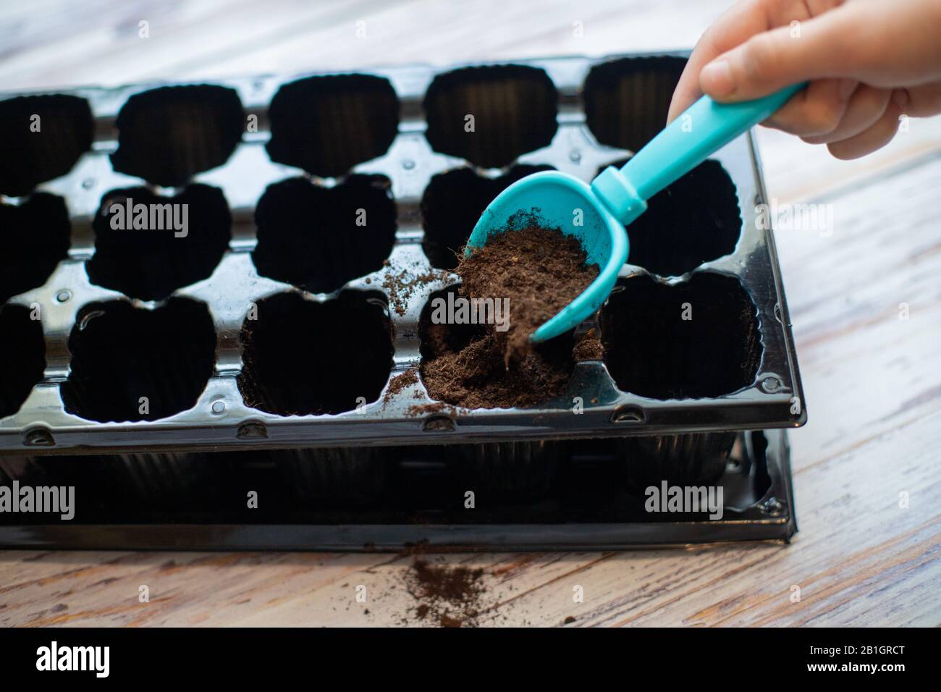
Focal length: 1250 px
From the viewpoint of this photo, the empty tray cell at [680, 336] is 0.40 m away.
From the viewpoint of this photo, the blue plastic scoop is 0.35 m away.
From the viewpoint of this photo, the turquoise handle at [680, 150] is 0.34 m away.
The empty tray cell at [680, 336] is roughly 0.05 m across.
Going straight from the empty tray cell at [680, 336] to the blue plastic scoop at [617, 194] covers 0.07 m.
